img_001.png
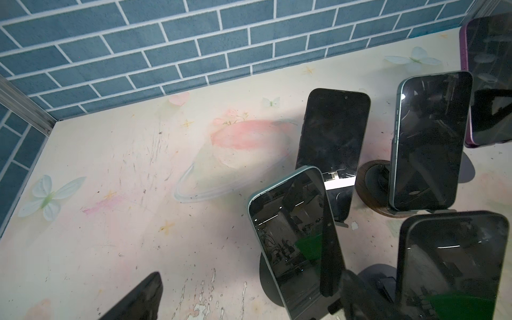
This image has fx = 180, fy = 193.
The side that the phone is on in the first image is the right.
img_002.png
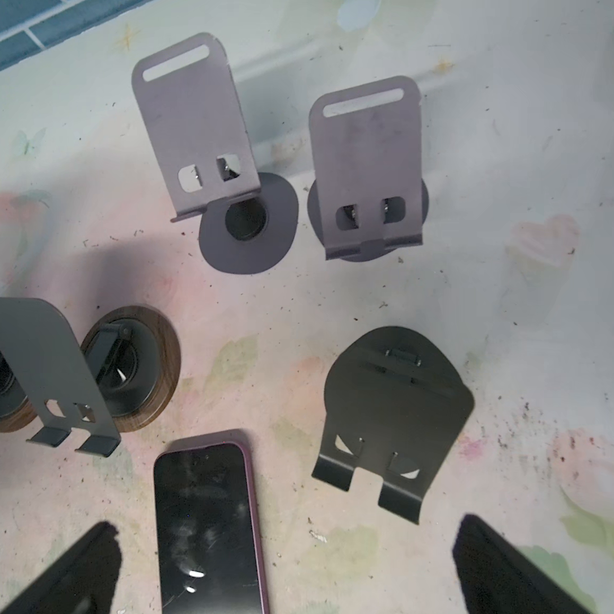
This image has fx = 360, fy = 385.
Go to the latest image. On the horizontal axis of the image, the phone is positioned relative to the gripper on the left.
